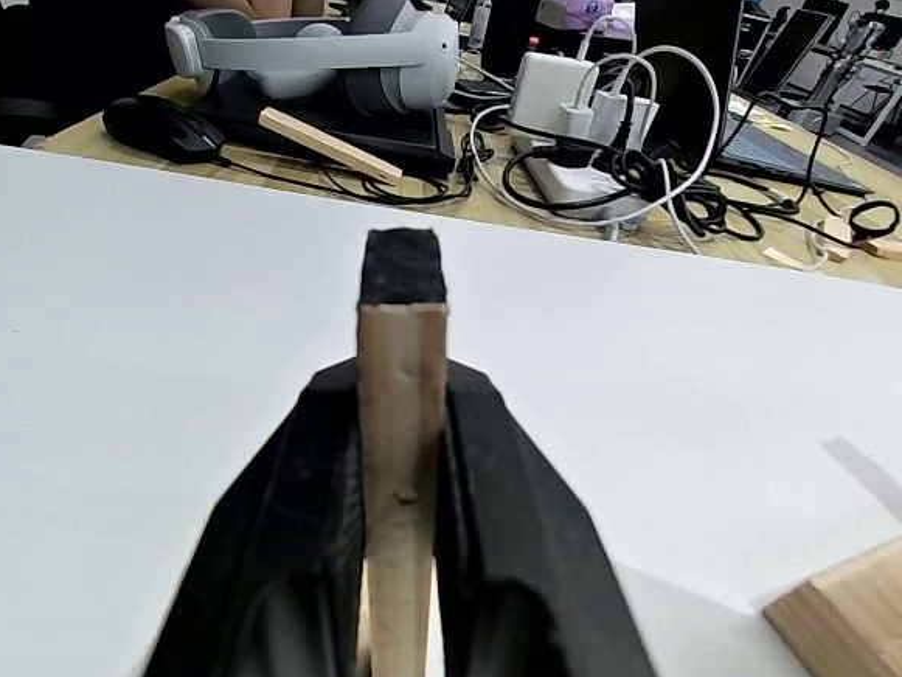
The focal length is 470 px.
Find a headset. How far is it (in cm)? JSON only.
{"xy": [393, 56], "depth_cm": 46.0}
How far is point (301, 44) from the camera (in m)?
0.465
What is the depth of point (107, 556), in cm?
16.1
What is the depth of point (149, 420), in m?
0.206
